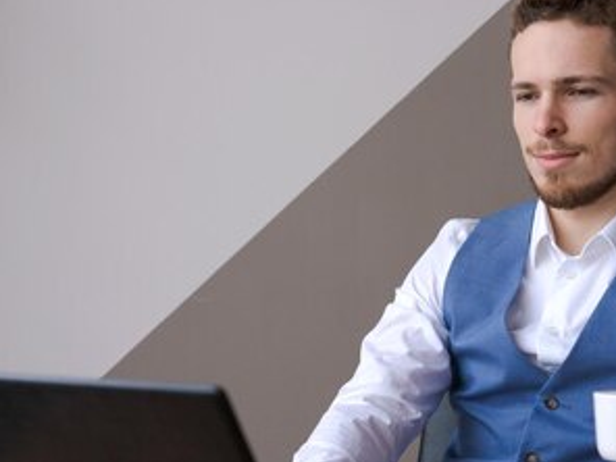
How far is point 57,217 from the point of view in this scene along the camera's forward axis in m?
2.32

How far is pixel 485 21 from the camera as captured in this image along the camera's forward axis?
88.3 inches

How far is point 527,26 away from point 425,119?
421 mm

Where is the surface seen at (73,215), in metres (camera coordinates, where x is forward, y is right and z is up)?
(2.32, -0.44, 0.03)

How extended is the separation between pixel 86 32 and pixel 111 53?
0.20 feet

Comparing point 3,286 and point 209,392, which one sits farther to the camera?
point 3,286

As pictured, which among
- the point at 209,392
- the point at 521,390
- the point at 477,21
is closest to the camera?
the point at 209,392

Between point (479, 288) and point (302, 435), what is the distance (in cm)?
60

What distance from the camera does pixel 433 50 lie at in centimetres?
226

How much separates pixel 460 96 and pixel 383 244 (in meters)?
0.31

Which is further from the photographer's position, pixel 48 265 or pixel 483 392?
pixel 48 265

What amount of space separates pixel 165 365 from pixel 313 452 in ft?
2.41

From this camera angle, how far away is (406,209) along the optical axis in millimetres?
2265

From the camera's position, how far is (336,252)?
228 centimetres

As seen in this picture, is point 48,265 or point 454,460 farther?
point 48,265

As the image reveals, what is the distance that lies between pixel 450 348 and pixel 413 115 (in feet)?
1.83

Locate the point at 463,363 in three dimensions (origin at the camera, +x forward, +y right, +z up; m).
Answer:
(1.84, 0.24, -0.20)

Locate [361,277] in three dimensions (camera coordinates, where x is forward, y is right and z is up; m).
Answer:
(2.28, 0.10, -0.09)

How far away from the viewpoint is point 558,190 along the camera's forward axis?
1805 millimetres

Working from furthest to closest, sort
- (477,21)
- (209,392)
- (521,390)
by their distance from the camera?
(477,21) → (521,390) → (209,392)

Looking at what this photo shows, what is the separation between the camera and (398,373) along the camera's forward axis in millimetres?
1846

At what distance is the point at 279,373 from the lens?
229 cm

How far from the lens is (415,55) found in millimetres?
2257
